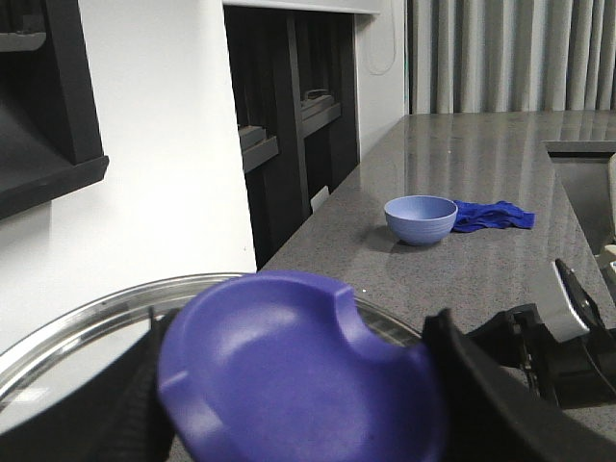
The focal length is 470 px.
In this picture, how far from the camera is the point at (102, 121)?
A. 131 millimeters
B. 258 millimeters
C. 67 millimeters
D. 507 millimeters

D. 507 millimeters

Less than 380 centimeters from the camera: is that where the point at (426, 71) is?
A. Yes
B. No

A. Yes

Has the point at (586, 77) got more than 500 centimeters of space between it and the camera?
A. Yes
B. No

B. No

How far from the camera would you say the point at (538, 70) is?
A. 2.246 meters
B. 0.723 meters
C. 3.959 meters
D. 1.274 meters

A. 2.246 meters

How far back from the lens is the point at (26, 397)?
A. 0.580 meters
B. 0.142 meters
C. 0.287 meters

B. 0.142 meters

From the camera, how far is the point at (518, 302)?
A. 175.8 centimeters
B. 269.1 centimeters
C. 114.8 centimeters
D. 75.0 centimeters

D. 75.0 centimeters

